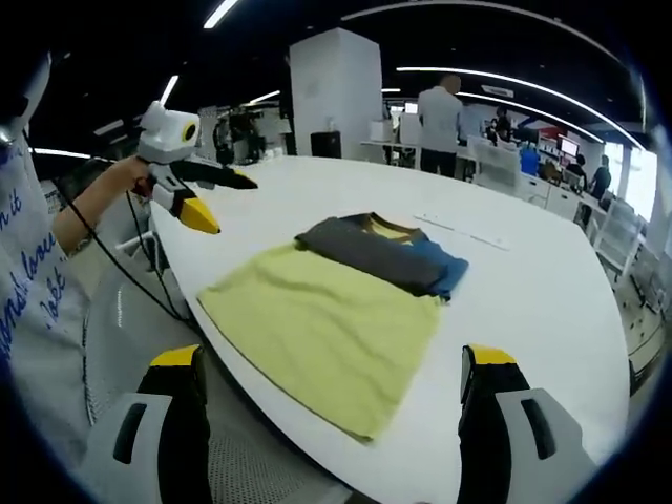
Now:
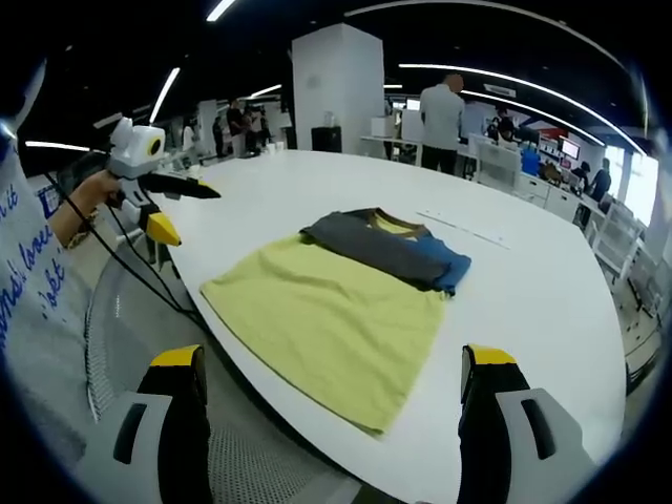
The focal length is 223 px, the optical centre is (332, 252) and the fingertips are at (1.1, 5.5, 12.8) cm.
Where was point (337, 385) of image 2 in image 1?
[329, 391]
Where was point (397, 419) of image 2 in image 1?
[388, 426]
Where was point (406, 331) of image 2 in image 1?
[400, 337]
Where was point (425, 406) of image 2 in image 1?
[418, 412]
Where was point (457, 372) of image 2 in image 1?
[456, 372]
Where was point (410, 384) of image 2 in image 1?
[402, 390]
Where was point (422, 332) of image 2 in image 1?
[416, 338]
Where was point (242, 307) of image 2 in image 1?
[236, 313]
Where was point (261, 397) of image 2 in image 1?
[254, 402]
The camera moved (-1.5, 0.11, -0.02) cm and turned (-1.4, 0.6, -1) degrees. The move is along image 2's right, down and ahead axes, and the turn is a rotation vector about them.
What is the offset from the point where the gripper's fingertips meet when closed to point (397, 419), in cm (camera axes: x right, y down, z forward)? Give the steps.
In image 1: (388, 426)
Lens distortion: too large to triangulate
Depth by eye ≈ 18.1 cm
Right of the camera ≈ 6.9 cm
Down from the camera ≈ 18.0 cm
From the fingertips = (right, down, depth) - fingertips = (6.9, 18.0, 18.1) - (1.1, 5.5, 12.8) = (5.8, 12.5, 5.3) cm
If I closed now, would that point be between the fingertips? no
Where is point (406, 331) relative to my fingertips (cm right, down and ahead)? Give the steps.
In image 1: (400, 337)
Lens distortion: too large to triangulate
Depth by eye ≈ 28.0 cm
Right of the camera ≈ 10.2 cm
Down from the camera ≈ 10.8 cm
From the fingertips = (right, down, depth) - fingertips = (10.2, 10.8, 28.0) - (1.1, 5.5, 12.8) = (9.1, 5.3, 15.2) cm
If I closed now, would that point be between the fingertips? no
